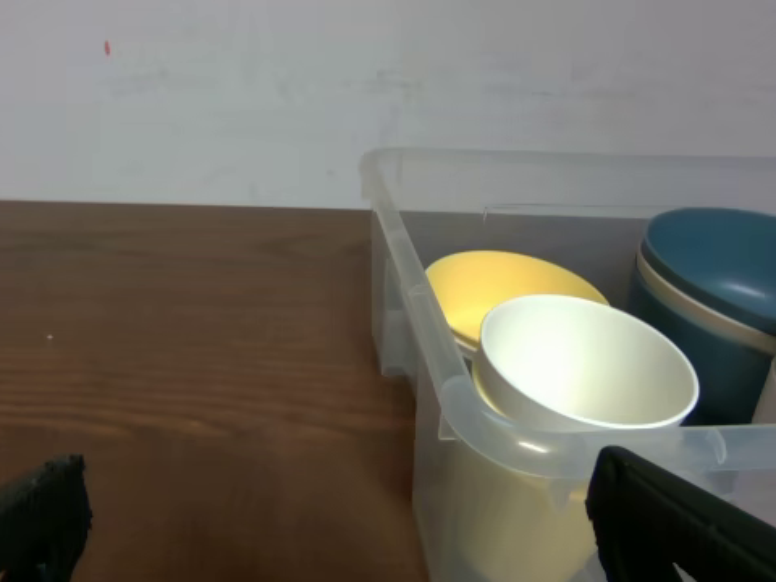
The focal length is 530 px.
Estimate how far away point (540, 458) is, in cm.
14.3
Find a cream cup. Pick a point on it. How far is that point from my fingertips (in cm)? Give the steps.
Where the fingertips would meet: at (323, 477), depth: about 9.5 cm
Cream cup: at (584, 375), depth: about 21.3 cm
Forward = object depth - fingertip depth = 21.3 - 9.5 = 11.8 cm
Right of the fingertips: about 10.6 cm
Down from the fingertips: about 0.0 cm
Total distance = sqrt(forward^2 + right^2 + down^2) = sqrt(11.8^2 + 10.6^2 + 0.0^2) = 15.9 cm
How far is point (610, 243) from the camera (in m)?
0.415
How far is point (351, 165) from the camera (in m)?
0.579
